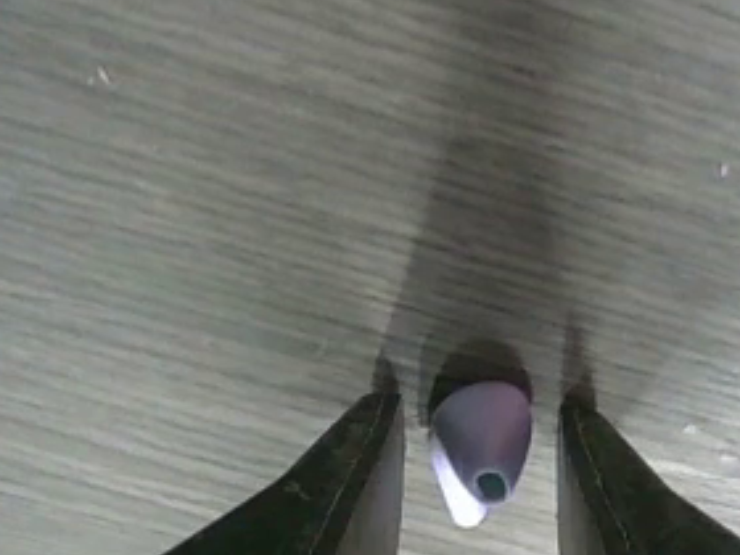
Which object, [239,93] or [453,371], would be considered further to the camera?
[453,371]

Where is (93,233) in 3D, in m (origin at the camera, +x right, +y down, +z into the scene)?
(-0.034, -0.005, 0.135)

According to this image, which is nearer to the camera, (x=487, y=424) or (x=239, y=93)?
(x=239, y=93)

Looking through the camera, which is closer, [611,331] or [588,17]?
[588,17]

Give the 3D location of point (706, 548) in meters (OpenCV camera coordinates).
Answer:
(0.029, 0.024, 0.087)

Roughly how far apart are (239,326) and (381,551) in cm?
3.8

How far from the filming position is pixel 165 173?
0.415 feet

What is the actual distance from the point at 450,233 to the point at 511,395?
28 mm

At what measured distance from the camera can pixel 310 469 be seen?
0.112 metres

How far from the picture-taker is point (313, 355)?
0.475 feet

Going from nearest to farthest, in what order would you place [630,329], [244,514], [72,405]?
[244,514] < [630,329] < [72,405]

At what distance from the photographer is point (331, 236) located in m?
0.129

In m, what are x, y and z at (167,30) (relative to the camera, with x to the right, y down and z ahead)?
(-0.021, -0.026, 0.113)

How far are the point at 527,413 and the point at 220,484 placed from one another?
55mm

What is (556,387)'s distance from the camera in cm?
14.2

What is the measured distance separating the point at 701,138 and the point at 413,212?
0.035 m

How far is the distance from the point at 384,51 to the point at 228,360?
0.184 feet

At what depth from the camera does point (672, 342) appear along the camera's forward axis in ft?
0.433

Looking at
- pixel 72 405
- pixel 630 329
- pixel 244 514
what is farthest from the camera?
pixel 72 405

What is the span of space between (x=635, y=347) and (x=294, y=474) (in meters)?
0.050

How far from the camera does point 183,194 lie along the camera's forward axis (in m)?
0.128

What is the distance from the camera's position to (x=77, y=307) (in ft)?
0.477

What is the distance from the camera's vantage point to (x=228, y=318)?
14.2 cm
